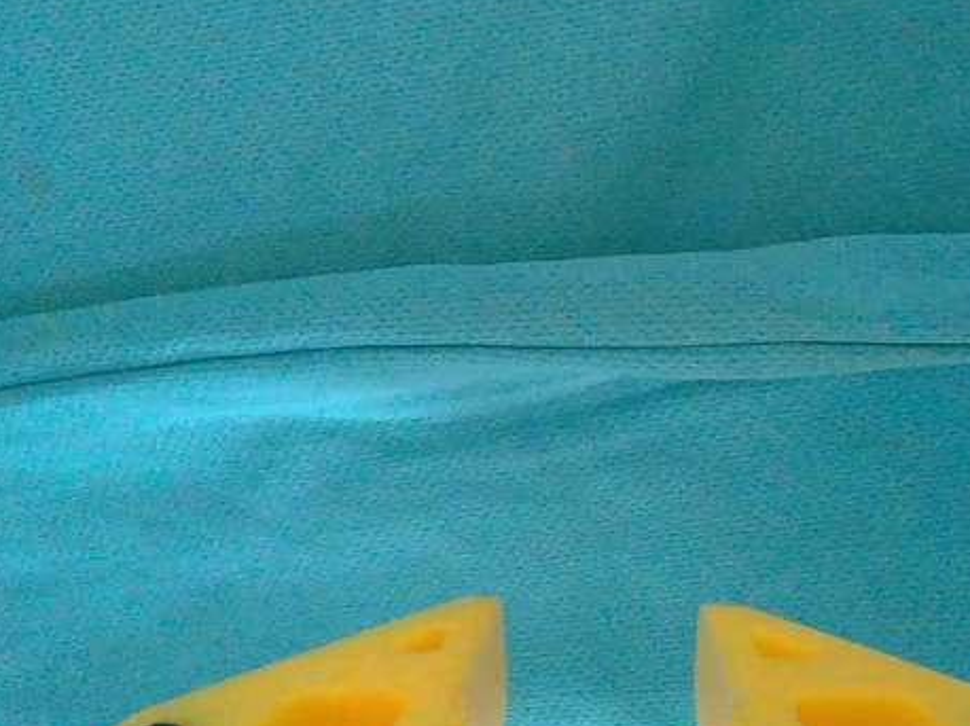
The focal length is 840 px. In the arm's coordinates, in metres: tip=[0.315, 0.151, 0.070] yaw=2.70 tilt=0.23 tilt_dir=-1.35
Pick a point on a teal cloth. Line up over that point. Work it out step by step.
Teal cloth: at (598, 445)
Going straight down, the gripper lands at: (649, 445)
Offset right in the picture ≈ -0.009 m
Offset up in the picture ≈ -0.001 m
Picture right, in the arm's axes = (cos(yaw), sin(yaw)) = (cos(2.70), sin(2.70)) = (-0.904, 0.427)
Picture up, in the arm's axes = (-sin(yaw), cos(yaw)) = (-0.427, -0.904)
Move = offset right × picture right + offset up × picture up = -0.009 × (-0.904, 0.427) + (-0.001) × (-0.427, -0.904) = (0.009, -0.003) m
Target = tip + move = (0.315, 0.151) + (0.009, -0.003) = (0.324, 0.148) m
Distance to move = √(0.009² + (-0.003)²) = 0.009 m
Already lined up (within 0.02 m)? 0.009 < 0.02, so yes
